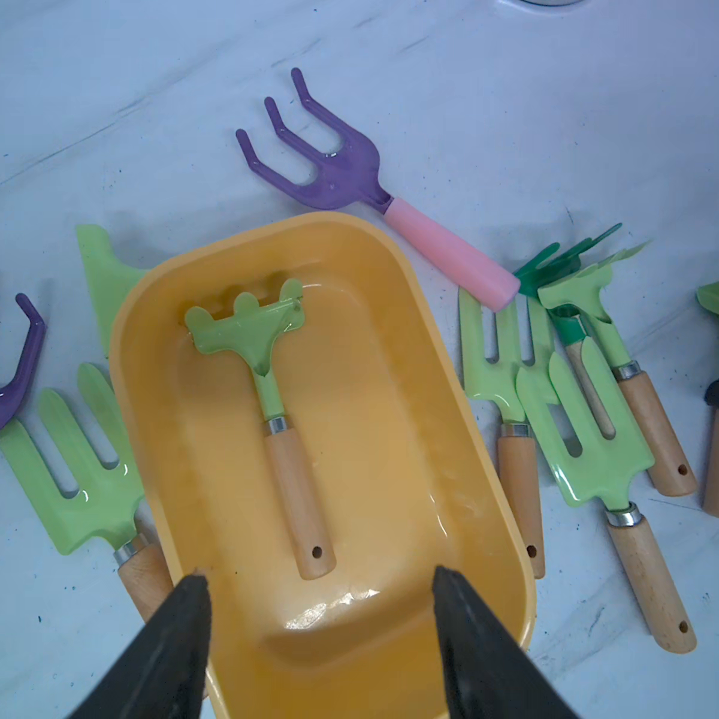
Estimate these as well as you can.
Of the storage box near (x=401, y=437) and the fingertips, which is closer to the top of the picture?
The storage box near (x=401, y=437).

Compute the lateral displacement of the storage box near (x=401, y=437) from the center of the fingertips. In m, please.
Right 0.062 m.

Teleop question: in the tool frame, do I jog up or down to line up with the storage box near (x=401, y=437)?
Down.

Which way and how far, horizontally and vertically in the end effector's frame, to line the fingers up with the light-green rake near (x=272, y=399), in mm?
Left 21 mm; down 45 mm.

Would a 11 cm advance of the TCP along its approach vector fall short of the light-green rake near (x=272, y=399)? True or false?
True.

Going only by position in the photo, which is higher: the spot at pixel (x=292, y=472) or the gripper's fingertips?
The spot at pixel (x=292, y=472).

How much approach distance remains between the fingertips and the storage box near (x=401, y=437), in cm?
15.0 cm.

